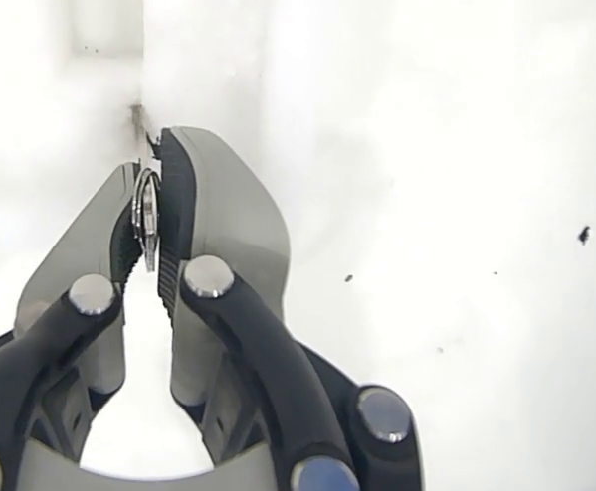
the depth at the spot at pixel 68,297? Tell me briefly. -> About 3.2 inches.
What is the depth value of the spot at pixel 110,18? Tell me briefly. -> Looks like 5.6 inches.
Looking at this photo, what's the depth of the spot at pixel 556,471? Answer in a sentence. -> That's 12.8 inches.
